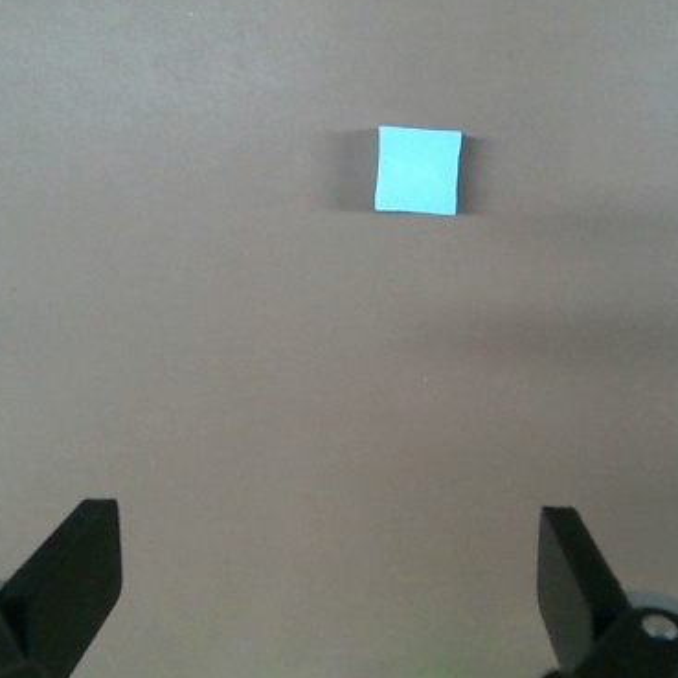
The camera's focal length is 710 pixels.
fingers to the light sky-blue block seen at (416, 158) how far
37.9 cm

